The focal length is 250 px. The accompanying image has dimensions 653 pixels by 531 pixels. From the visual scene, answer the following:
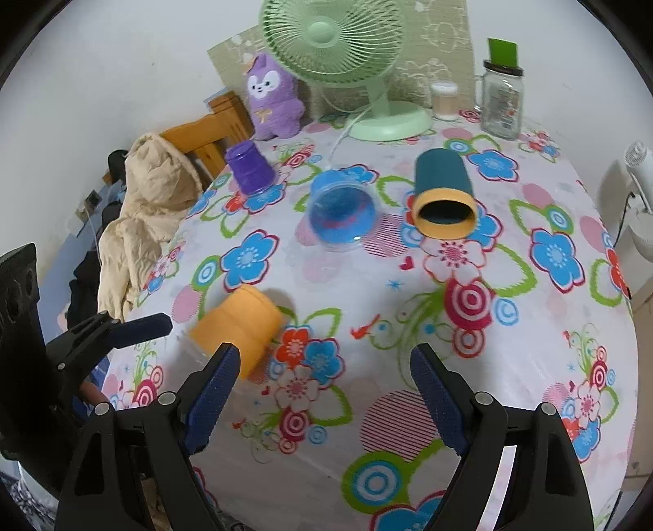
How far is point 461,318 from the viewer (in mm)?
193

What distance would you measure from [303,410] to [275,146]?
0.501m

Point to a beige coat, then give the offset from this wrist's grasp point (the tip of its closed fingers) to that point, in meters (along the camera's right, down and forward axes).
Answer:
[139,212], offset (-0.588, -0.249, 0.487)

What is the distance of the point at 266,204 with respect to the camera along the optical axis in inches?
14.37

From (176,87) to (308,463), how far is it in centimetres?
88.6

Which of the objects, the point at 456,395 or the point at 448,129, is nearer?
the point at 456,395

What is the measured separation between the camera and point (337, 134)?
0.438 meters

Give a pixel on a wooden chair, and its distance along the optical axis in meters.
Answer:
(204,135), 0.591 meters

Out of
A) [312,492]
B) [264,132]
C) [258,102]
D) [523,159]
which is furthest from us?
[264,132]

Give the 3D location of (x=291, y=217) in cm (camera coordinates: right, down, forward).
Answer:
(-4.4, -8.3, 32.9)

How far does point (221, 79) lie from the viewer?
0.462 meters

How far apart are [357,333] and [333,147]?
0.344 m

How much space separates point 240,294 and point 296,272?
0.253 feet

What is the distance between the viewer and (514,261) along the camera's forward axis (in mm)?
202

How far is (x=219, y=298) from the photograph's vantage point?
0.947 ft

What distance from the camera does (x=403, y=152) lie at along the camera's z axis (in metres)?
0.345

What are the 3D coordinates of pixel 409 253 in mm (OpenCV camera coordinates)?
(87, -27, 245)

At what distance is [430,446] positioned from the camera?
0.147 metres

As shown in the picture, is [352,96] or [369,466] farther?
[352,96]
